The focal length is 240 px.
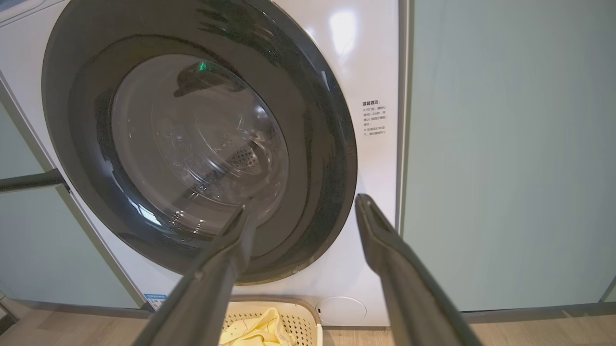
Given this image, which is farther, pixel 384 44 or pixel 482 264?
pixel 482 264

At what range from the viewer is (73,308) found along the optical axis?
746 mm

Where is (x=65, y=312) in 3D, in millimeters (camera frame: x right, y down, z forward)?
(-801, 463, 728)

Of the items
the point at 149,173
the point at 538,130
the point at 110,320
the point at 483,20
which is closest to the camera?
the point at 483,20

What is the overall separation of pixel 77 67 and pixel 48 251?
19.45 inches

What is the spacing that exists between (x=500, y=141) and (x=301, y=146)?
10.13 inches

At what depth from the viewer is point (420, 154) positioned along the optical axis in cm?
31.2

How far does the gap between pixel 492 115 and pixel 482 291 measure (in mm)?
347

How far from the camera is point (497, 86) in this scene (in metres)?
0.263

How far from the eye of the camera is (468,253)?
38.5 centimetres

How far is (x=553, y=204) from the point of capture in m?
0.327

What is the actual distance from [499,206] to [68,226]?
2.602ft

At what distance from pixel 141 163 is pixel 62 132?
11.3 cm

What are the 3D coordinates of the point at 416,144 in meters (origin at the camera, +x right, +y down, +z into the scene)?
(0.147, -0.039, 0.306)

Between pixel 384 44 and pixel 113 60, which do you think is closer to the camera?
pixel 384 44

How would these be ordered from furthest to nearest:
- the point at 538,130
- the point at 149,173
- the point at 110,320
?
the point at 110,320
the point at 149,173
the point at 538,130

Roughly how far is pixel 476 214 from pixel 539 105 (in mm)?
167

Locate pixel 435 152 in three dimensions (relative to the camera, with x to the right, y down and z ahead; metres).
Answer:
(0.174, -0.028, 0.309)

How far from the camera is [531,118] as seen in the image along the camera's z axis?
27.5 cm

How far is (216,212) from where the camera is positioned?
0.411 m

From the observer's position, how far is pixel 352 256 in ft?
1.355

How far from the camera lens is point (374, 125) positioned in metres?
0.300

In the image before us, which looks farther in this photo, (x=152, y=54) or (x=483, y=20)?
(x=152, y=54)
